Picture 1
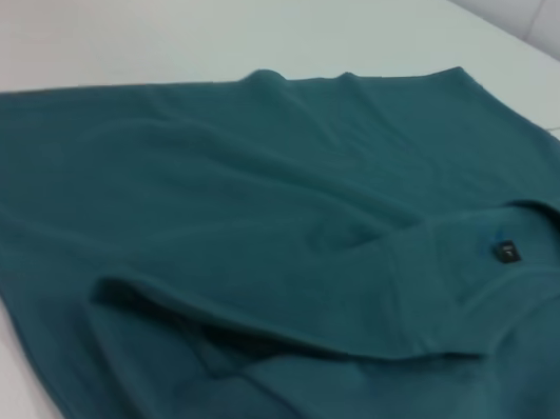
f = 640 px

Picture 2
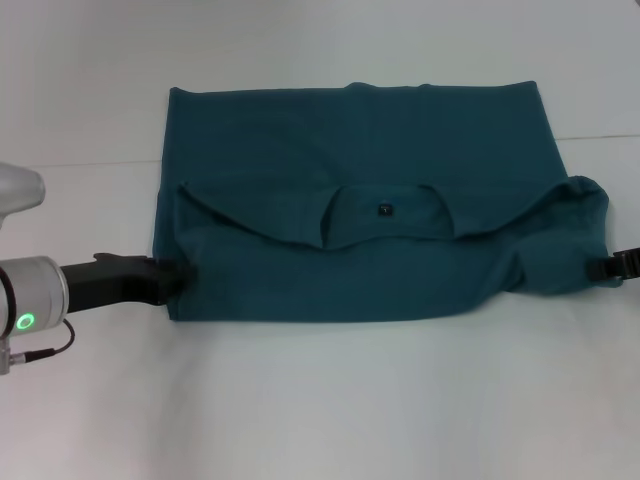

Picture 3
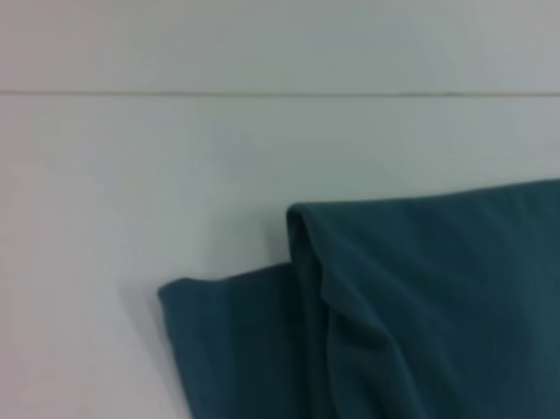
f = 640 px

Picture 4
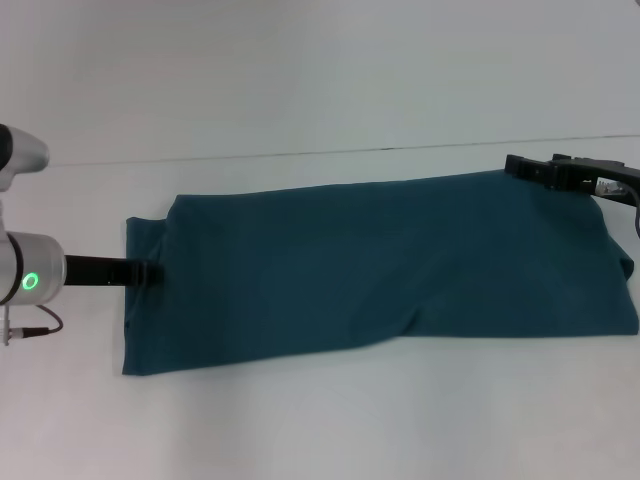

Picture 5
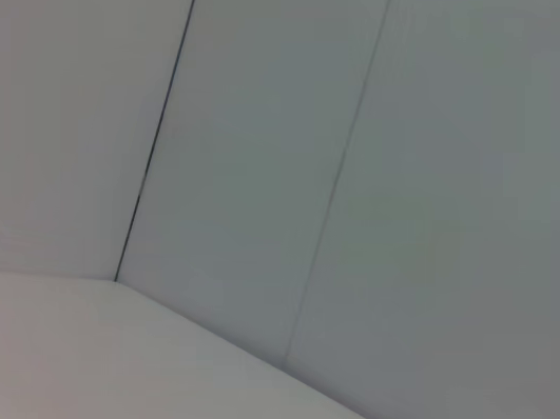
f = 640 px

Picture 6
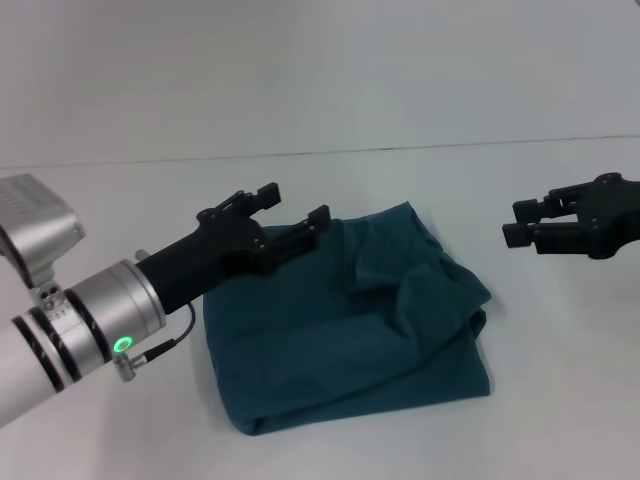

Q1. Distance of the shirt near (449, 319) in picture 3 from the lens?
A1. I'd estimate 27.9 centimeters.

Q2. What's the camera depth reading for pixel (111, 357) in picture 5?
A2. Around 76.3 centimeters.

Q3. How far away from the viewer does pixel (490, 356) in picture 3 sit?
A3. 27.3 centimeters, roughly.

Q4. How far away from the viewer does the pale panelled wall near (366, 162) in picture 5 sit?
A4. About 91.5 centimeters from the camera.

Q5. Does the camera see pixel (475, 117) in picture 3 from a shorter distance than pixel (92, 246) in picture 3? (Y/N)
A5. N

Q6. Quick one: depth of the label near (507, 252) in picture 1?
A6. 43.4 centimeters.

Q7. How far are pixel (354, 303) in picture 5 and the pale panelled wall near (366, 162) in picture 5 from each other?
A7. Around 20.0 centimeters, point to point.

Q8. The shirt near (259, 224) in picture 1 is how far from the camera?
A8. The shirt near (259, 224) in picture 1 sits about 39.1 centimeters away.

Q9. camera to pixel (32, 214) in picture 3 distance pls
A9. Approximately 25.3 centimeters.

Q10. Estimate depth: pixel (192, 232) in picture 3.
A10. Pixel (192, 232) in picture 3 sits about 27.0 centimeters away.

